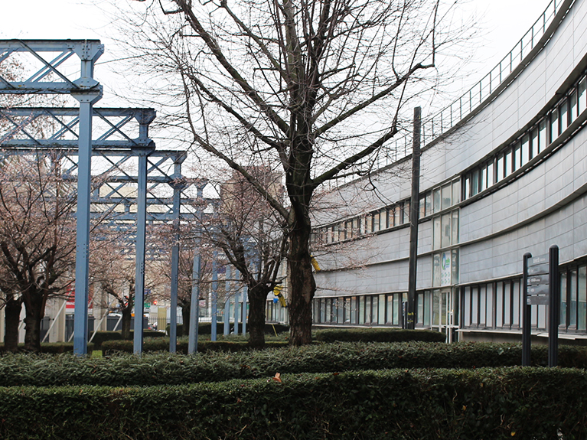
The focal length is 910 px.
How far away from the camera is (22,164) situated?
2199cm

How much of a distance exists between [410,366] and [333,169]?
3.42 metres

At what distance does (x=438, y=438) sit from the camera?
814 cm

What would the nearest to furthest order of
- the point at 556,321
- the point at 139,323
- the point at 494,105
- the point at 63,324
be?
the point at 556,321
the point at 139,323
the point at 494,105
the point at 63,324

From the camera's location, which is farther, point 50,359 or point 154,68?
point 154,68

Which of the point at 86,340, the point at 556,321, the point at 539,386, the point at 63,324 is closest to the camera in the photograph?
the point at 539,386

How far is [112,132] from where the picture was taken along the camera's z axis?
18.8 m

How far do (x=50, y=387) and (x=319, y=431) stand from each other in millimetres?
2505

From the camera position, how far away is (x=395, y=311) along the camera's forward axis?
4515 cm

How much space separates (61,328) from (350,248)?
23.6 metres

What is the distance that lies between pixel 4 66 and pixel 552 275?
20.4 m

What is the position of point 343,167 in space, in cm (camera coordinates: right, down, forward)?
(79, -83, 1467)

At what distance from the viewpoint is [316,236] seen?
3138 centimetres

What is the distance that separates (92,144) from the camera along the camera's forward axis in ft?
60.8

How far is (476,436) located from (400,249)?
1382 inches

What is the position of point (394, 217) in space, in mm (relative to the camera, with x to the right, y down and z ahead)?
(4901, -105, 44725)

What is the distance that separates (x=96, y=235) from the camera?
2787 centimetres

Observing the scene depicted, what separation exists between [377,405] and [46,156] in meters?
16.0

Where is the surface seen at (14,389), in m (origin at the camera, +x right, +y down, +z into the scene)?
(-2.57, 1.56, 8.27)

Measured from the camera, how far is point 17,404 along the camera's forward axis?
26.6 ft

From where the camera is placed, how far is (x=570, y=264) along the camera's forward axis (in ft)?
71.7

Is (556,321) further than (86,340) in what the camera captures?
No

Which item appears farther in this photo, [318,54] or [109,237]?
[109,237]
